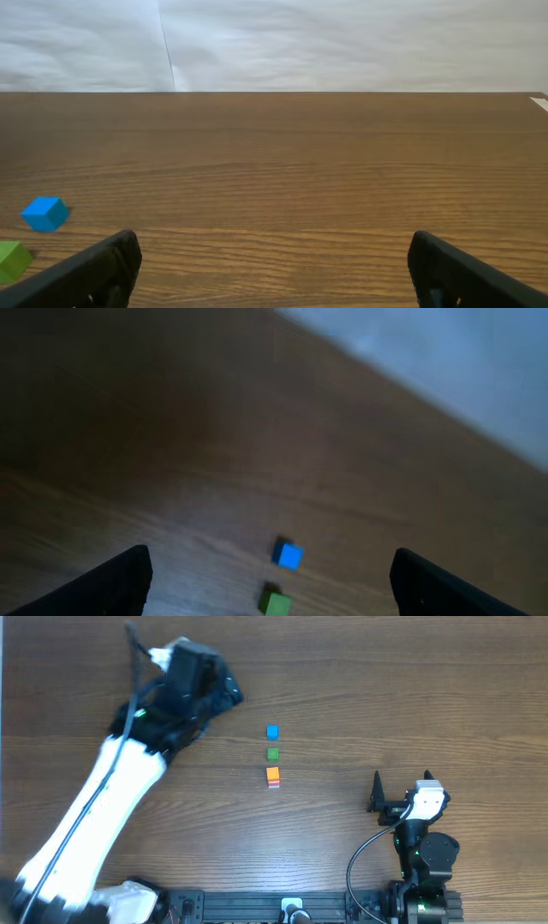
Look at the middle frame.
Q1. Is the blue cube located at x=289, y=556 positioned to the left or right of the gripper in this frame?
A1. right

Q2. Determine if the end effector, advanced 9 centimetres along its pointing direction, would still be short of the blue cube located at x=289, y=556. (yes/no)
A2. yes

